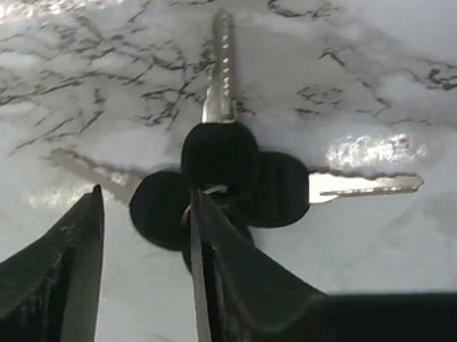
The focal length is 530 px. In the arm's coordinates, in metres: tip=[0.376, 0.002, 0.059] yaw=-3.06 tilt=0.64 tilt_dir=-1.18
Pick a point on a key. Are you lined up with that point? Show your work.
Key: at (219, 149)
Where the gripper would land if lowered vertically: (174, 163)
Gap right in the picture ≈ 0.017 m
Gap up in the picture ≈ 0.009 m
Picture right, in the arm's axes = (cos(yaw), sin(yaw)) = (cos(-3.06), sin(-3.06)) = (-0.997, -0.082)
Picture up, in the arm's axes = (-sin(yaw), cos(yaw)) = (0.082, -0.997)
Move = gap right × picture right + gap up × picture up = 0.017 × (-0.997, -0.082) + 0.009 × (0.082, -0.997) = (-0.016, -0.010) m
Goal = tip + move = (0.376, 0.002) + (-0.016, -0.010) = (0.360, -0.008) m
Length of the move = √((-0.016)² + (-0.010)²) = 0.019 m
Lined up (within 0.02 m)? 0.019 < 0.02, so yes
